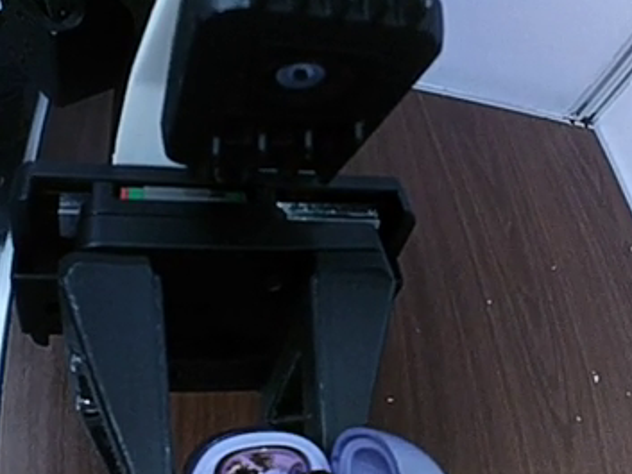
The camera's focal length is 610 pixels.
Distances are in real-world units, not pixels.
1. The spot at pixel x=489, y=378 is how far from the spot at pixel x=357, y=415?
About 0.43 m.
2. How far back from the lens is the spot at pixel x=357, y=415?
About 0.12 m from the camera.
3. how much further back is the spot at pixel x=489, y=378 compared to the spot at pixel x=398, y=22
Approximately 0.44 m.
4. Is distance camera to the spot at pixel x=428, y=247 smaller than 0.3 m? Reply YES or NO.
NO
